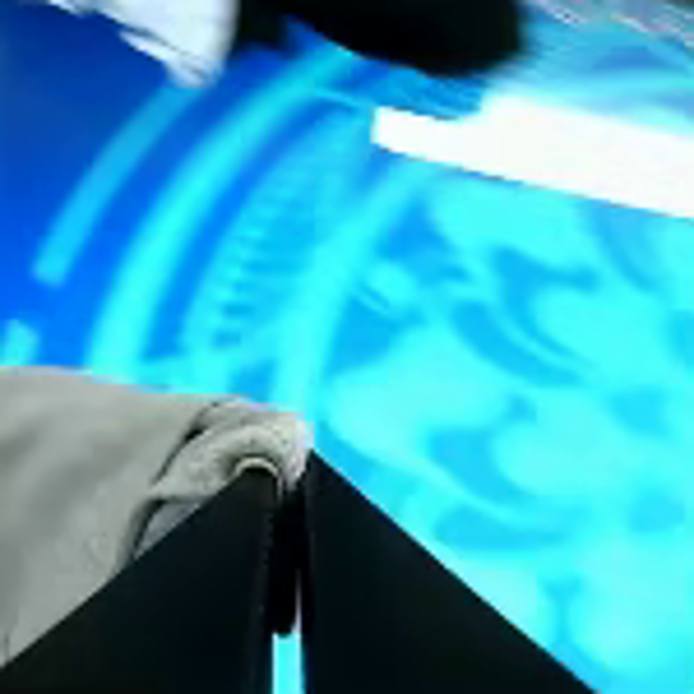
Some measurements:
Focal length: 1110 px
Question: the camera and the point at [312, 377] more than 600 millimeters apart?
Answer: No.

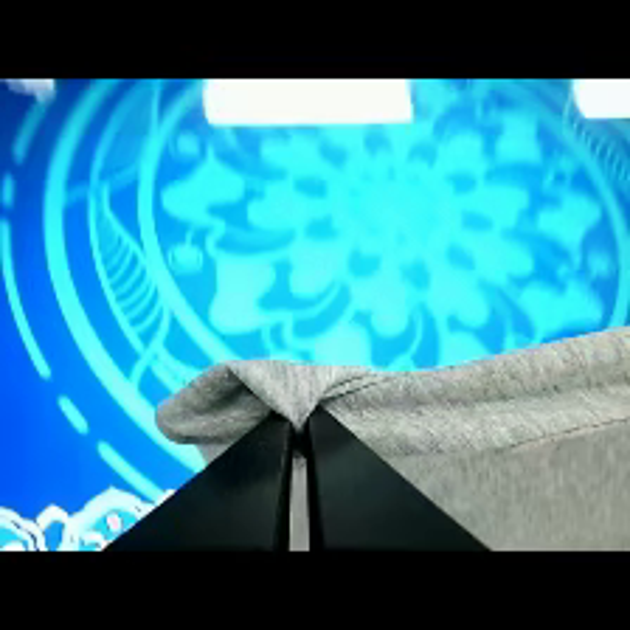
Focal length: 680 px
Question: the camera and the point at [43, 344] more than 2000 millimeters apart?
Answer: No.

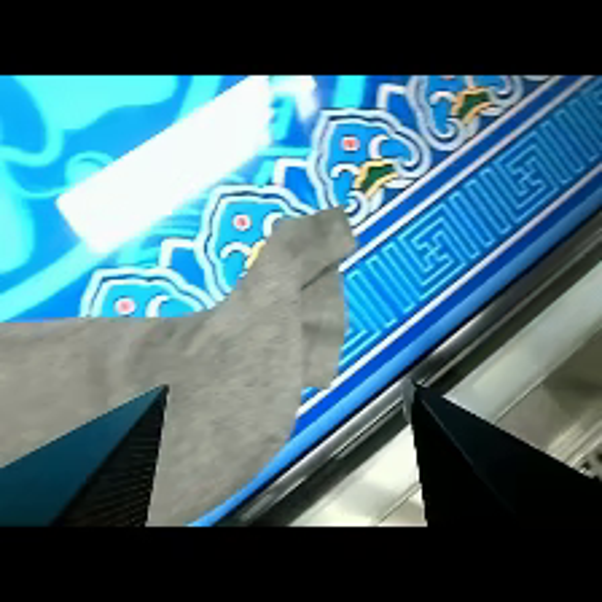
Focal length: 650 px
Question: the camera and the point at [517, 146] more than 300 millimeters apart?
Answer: Yes.

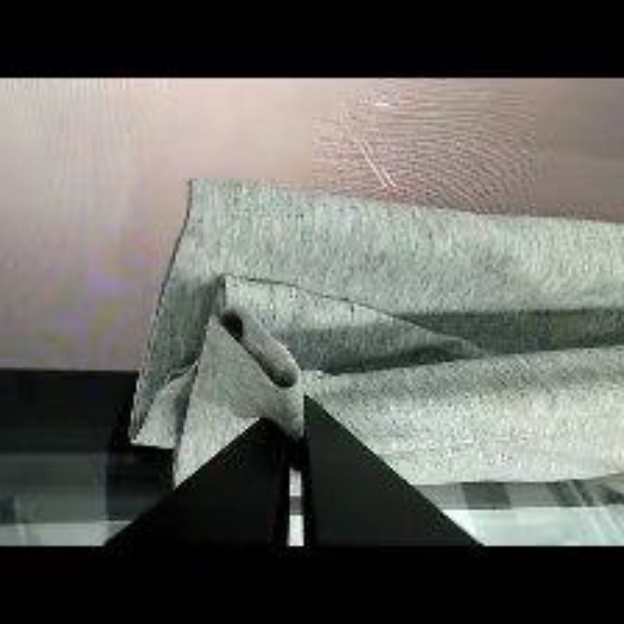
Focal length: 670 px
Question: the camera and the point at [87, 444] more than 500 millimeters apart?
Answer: No.

